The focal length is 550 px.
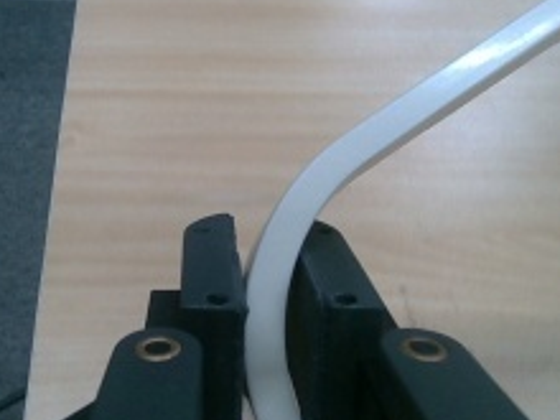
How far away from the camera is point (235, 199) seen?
0.260m

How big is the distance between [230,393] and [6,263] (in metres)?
0.940

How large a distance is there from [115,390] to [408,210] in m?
0.228

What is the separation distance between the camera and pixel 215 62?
32.5 cm

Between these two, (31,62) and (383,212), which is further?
(31,62)

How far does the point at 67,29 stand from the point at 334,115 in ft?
3.978

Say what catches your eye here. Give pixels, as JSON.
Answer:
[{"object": "hoop", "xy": [426, 90]}]

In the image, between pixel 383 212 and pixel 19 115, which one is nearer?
pixel 383 212

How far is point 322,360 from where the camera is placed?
8.0 centimetres

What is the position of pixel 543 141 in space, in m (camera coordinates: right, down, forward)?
(0.141, -0.037, 0.323)

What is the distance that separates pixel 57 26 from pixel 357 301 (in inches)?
56.62

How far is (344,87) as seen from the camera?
0.328 meters

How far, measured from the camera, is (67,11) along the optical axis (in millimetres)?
1364

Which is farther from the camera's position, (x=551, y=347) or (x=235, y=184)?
(x=235, y=184)

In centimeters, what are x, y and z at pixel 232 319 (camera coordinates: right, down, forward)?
(-0.7, 1.6, 7.8)

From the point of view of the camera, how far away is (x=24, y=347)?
812 millimetres

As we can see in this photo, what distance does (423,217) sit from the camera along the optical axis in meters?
0.273

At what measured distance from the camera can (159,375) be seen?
0.065 m
